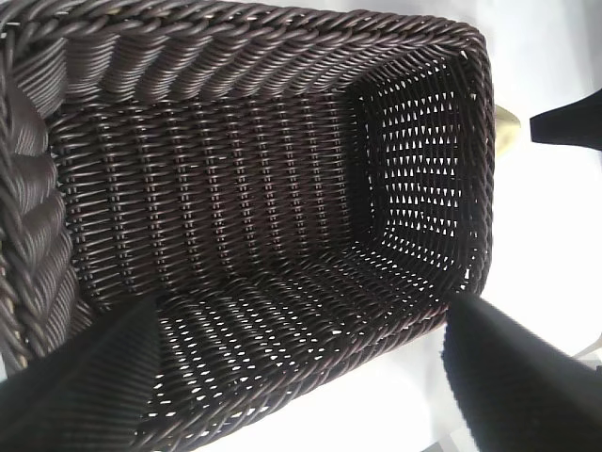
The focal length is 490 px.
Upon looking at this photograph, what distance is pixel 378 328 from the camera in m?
0.27

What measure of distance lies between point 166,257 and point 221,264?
0.04 m

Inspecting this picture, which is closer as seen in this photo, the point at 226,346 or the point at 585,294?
the point at 226,346

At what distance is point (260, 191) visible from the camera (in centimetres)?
30.9

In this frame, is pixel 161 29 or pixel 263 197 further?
pixel 263 197

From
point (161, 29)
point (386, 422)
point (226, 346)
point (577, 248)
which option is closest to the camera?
point (161, 29)

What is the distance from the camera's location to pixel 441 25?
253 mm

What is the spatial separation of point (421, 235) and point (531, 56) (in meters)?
0.32

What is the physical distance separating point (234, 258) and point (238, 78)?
0.11 meters

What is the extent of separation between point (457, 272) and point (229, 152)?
159 mm

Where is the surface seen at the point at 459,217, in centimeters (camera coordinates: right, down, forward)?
(9.4, 0.2, 30.1)

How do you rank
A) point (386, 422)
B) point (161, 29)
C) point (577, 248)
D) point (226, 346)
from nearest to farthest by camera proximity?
point (161, 29) < point (226, 346) < point (386, 422) < point (577, 248)

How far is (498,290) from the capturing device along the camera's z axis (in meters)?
0.53

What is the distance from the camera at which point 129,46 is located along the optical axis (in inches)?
6.98

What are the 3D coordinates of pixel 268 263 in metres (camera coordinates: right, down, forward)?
(-0.025, 0.033, 0.318)

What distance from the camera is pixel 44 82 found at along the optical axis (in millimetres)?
181

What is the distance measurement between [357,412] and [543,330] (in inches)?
11.74

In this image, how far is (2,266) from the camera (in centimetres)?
15.5

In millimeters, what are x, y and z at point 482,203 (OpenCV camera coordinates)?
(104, -6, 290)

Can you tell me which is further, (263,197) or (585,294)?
(585,294)

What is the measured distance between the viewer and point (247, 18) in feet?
0.61

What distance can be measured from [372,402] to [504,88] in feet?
1.11

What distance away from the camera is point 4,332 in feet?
0.51
